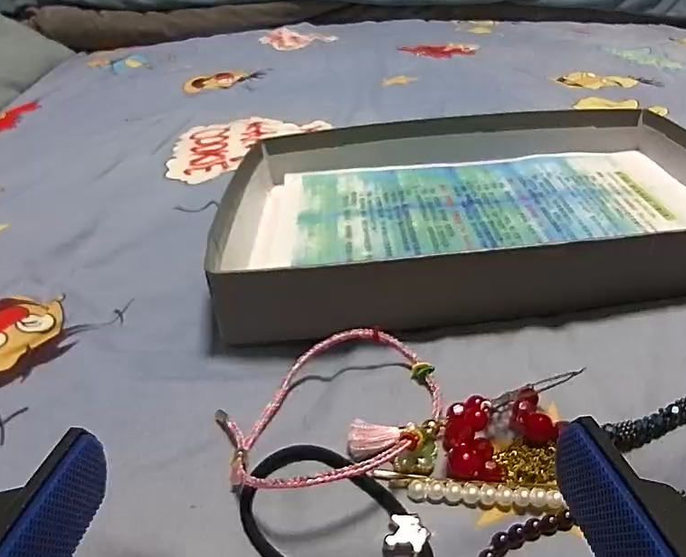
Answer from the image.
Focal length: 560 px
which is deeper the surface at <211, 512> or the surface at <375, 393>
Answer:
surface at <375, 393>
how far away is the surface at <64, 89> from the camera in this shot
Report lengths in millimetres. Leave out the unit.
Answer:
744
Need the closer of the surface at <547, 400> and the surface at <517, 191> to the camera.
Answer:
surface at <547, 400>
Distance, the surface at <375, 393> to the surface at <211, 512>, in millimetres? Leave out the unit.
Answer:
73
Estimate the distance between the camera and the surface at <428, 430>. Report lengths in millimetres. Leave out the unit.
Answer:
172
